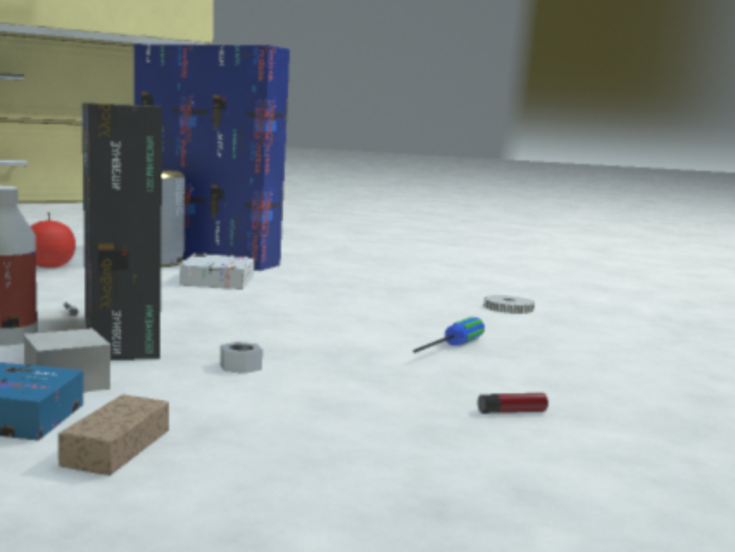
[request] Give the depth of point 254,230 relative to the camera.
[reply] 109.9 centimetres.
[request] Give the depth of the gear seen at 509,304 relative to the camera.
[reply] 95.2 centimetres.
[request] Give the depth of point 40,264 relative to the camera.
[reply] 101.7 centimetres.
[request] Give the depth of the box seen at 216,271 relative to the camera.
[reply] 97.9 centimetres.
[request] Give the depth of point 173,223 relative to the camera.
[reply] 108.4 centimetres.
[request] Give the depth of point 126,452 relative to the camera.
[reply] 47.5 centimetres.
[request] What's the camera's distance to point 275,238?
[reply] 113.2 centimetres.
